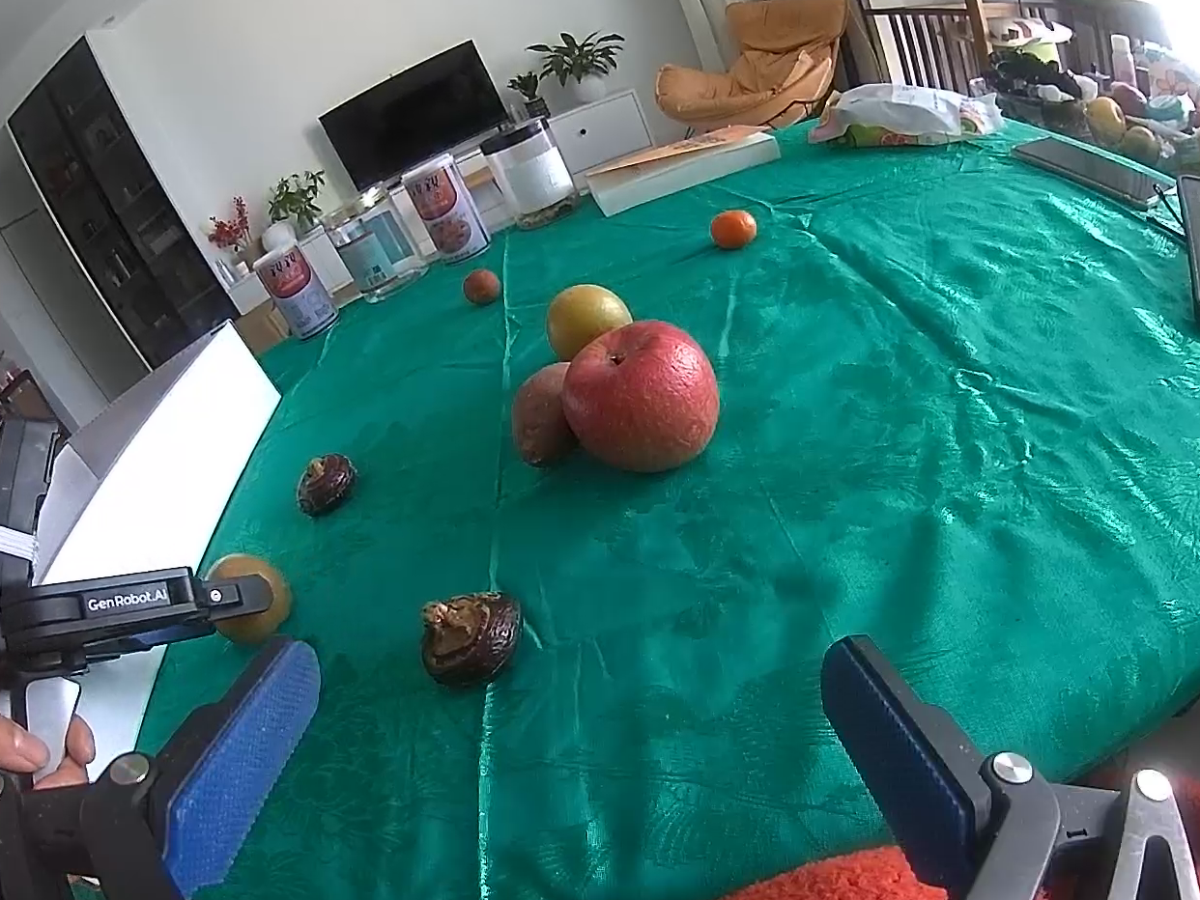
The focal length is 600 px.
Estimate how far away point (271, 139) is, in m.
2.513
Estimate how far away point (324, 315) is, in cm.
67.8
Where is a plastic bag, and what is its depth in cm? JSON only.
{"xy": [876, 115], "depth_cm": 45.8}
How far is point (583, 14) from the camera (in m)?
2.329
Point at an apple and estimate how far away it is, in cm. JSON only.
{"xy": [641, 390], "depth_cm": 23.6}
